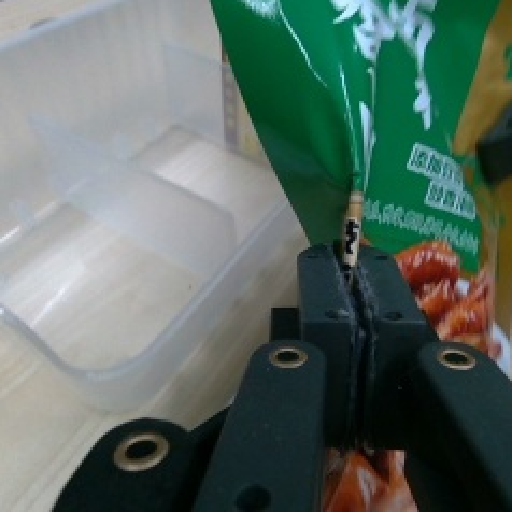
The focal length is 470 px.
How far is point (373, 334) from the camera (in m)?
0.079
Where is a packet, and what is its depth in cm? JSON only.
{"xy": [381, 76], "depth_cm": 12.5}
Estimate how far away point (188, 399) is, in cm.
21.0
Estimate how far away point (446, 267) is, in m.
0.149
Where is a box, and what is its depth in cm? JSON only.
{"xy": [52, 177], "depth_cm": 26.5}
